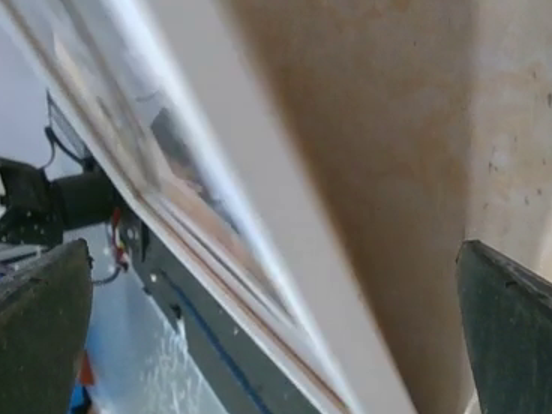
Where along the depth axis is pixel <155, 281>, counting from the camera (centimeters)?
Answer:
Approximately 68.7 centimeters.
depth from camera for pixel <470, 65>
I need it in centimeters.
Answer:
It's about 26.3 centimeters away.
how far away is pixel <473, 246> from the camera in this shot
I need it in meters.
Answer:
I'd estimate 0.140 meters.
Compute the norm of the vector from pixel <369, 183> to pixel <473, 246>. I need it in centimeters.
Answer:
About 20.3 centimeters.
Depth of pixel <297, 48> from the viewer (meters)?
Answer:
0.370 meters from the camera.
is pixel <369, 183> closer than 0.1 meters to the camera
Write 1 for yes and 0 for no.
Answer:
0
